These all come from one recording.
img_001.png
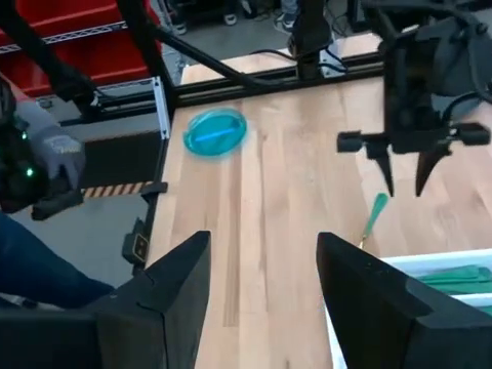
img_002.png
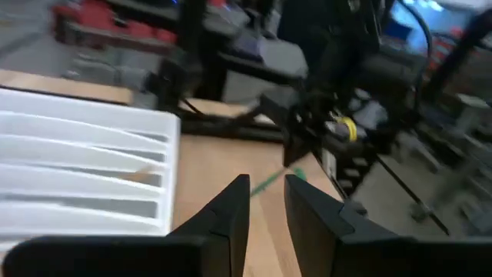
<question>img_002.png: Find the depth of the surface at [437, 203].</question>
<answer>1.963 m</answer>
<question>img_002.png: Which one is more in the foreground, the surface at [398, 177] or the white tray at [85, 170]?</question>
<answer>The white tray at [85, 170]</answer>
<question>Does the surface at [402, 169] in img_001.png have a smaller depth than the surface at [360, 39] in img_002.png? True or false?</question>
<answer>False</answer>
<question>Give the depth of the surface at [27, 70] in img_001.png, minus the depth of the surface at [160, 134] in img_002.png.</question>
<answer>1.516 m</answer>
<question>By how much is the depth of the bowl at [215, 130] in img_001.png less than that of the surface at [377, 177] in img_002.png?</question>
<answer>1.441 m</answer>
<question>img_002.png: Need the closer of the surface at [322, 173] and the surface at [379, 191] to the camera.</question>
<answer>The surface at [322, 173]</answer>
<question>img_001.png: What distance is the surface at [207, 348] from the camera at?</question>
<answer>0.516 m</answer>
